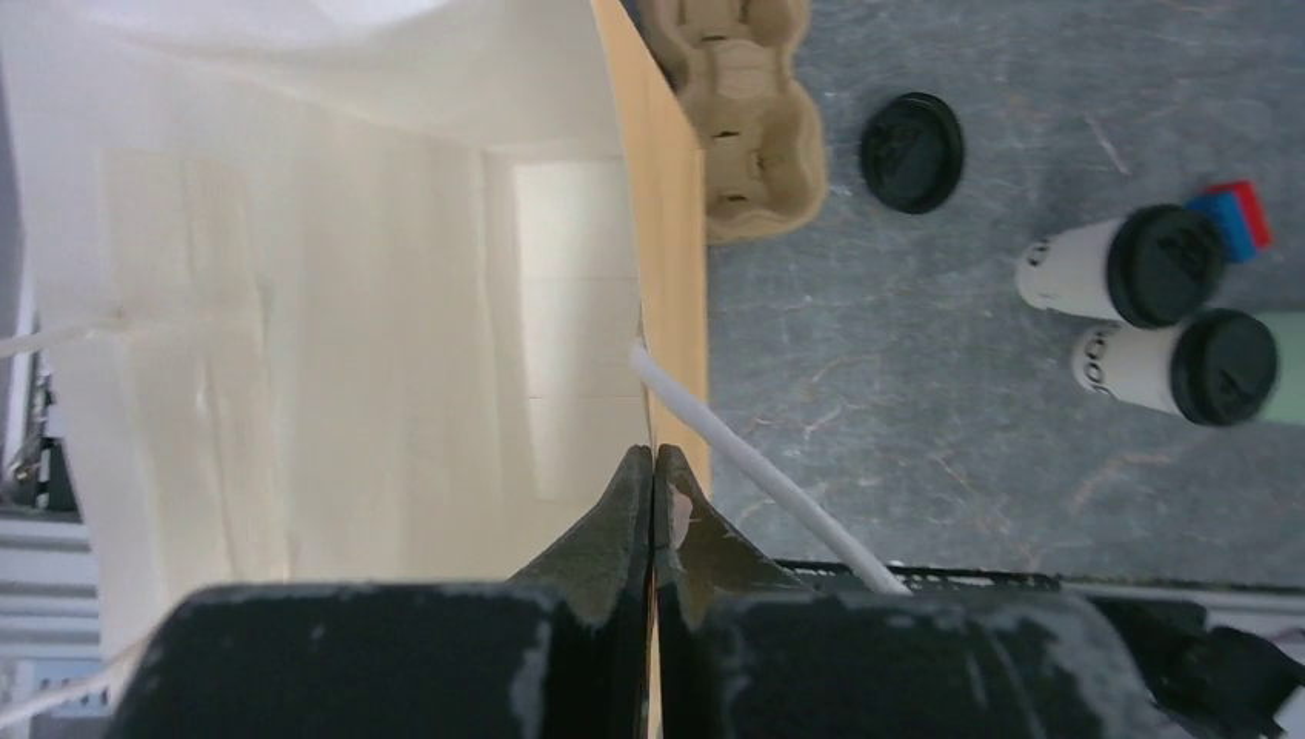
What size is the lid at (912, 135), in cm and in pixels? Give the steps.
Actual size ≈ 9.1 cm
Opposite edges: (912, 93), (912, 213)
Size in pixels = 213 − 93 = 120 px
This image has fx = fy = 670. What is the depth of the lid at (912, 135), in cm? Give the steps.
Depth = focal length × actual size / size in pixels = 670 × 9.1 / 120 = 50.8 cm
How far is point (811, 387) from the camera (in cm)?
53.7
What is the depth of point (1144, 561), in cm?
63.6
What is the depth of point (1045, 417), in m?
0.59
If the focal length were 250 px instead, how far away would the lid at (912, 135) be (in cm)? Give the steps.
Depth = focal length × actual size / size in pixels = 250 × 9.1 / 120 = 19.0 cm
